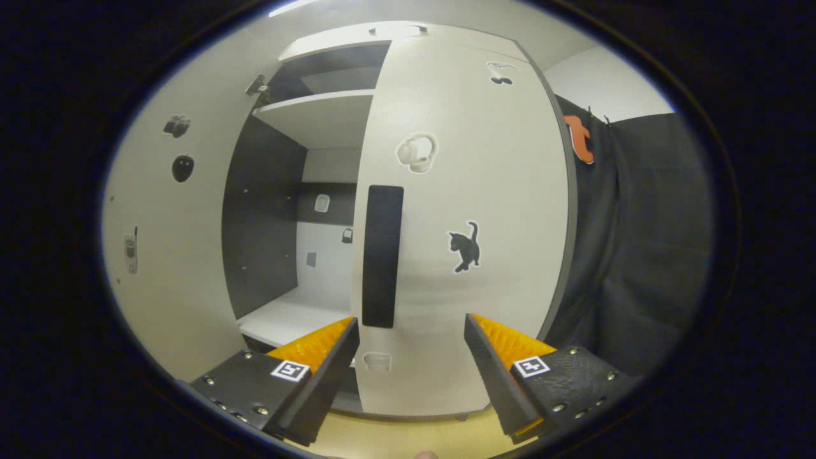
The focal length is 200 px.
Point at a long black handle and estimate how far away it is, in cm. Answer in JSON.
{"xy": [381, 255], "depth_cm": 16.1}
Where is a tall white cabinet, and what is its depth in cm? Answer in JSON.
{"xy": [306, 127], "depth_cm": 34.3}
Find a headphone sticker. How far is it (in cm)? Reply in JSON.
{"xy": [415, 152], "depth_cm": 19.1}
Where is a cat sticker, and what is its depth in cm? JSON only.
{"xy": [465, 246], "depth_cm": 19.7}
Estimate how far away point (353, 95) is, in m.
0.238
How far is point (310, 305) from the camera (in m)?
0.405
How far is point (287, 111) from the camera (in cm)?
25.5
